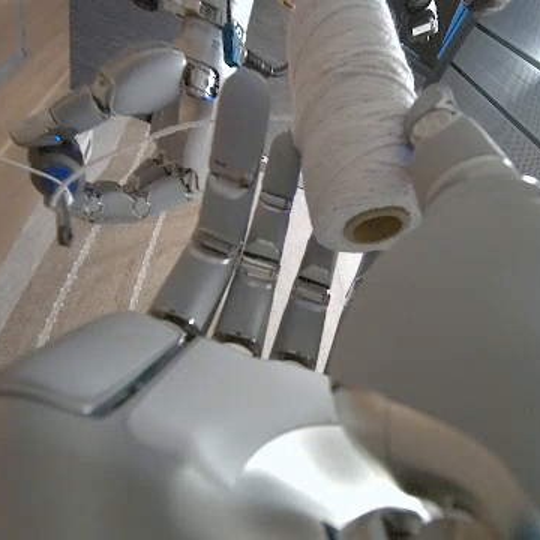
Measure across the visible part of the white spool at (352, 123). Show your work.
Real size ≈ 4.1 cm
Edge pixels: (292, 128), (402, 120)
Apparent size = √((402 − 292)² + (128 − 120)²) = 110 px
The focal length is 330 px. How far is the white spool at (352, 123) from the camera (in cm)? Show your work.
Depth = focal length × real size / apparent size = 330 × 4.1 / 110 = 12.3 cm
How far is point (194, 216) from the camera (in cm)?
82.7
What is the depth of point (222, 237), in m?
0.109
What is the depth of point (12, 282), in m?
0.545
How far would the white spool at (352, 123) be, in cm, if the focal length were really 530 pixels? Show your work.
Depth = focal length × real size / apparent size = 530 × 4.1 / 110 = 19.8 cm
